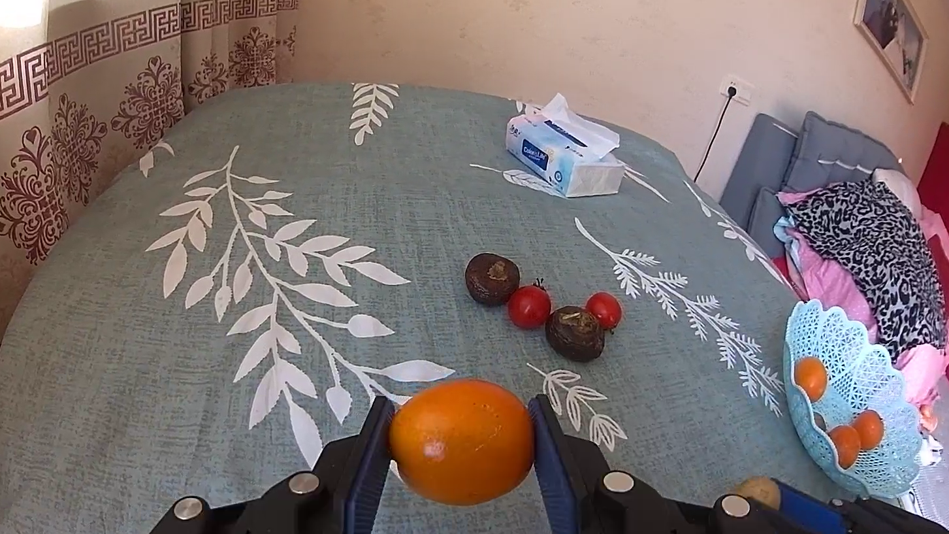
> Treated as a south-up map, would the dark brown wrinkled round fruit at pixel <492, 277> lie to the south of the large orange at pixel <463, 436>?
yes
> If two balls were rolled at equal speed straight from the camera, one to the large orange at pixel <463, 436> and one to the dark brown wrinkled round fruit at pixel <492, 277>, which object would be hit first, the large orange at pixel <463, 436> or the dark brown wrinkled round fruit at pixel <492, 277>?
the large orange
